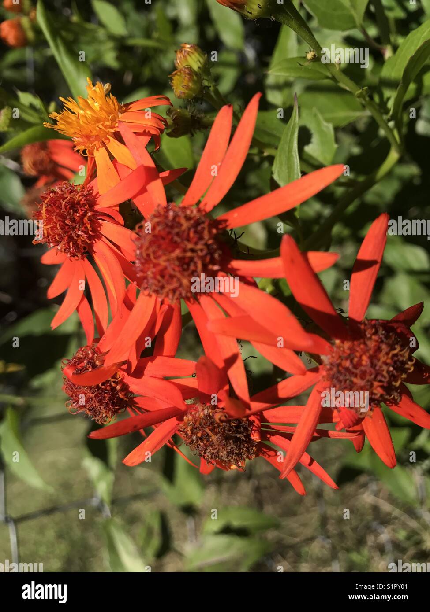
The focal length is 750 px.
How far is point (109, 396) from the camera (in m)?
0.138
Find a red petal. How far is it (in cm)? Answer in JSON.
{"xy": [282, 198], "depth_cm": 11.6}
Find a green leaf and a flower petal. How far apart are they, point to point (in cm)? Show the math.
Green leaf: pixel (288, 152), depth: about 12.8 cm
Flower petal: pixel (232, 156), depth: about 11.8 cm
Offset in the image plane: about 1.0 cm
Depth offset = 12.8 - 11.8 = 1.0 cm
Total distance = sqrt(offset in the image plane^2 + depth offset^2) = sqrt(1.0^2 + 1.0^2) = 1.4 cm
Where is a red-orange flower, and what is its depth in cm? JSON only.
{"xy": [209, 251], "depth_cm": 12.1}
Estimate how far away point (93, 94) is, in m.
0.135
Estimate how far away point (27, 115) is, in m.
0.155
